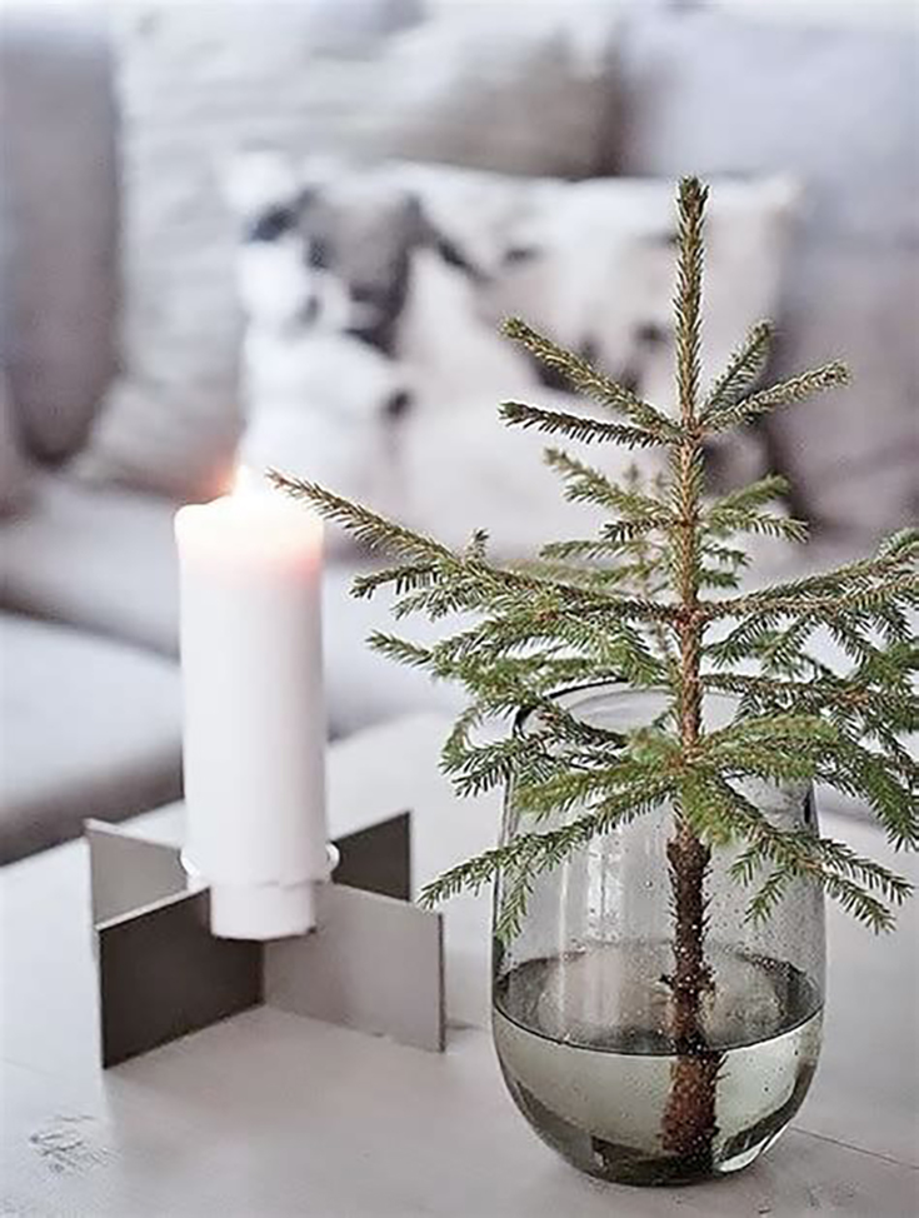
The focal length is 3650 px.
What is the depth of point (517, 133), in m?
3.115
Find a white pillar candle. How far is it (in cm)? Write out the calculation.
Position in the image: (254, 710)
Endpoints: (246, 493), (261, 936)
Apparent size = √((261 - 246)² + (936 - 493)²) = 443 px
Physical size ≈ 21.9 cm
Distance = focal length × physical size / apparent size = 3650 × 21.9 / 443 = 180.4 cm
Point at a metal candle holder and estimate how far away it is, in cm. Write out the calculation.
Position in the image: (238, 976)
Endpoints: (95, 943), (443, 953)
Apparent size = √((443 - 95)² + (953 - 943)²) = 348 px
Physical size ≈ 17.3 cm
Distance = focal length × physical size / apparent size = 3650 × 17.3 / 348 = 181.5 cm
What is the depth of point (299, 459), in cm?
296.6
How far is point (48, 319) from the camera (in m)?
3.348
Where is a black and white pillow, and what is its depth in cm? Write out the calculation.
Position in the image: (445, 308)
Endpoints: (245, 353), (775, 278)
Apparent size = √((775 - 245)² + (353 - 278)²) = 535 px
Physical size ≈ 42.8 cm
Distance = focal length × physical size / apparent size = 3650 × 42.8 / 535 = 292.0 cm
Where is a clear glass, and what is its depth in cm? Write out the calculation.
Position in the image: (624, 993)
Endpoints: (643, 693), (665, 1181)
Apparent size = √((665 - 643)² + (1181 - 693)²) = 488 px
Physical size ≈ 21.4 cm
Distance = focal length × physical size / apparent size = 3650 × 21.4 / 488 = 160.1 cm
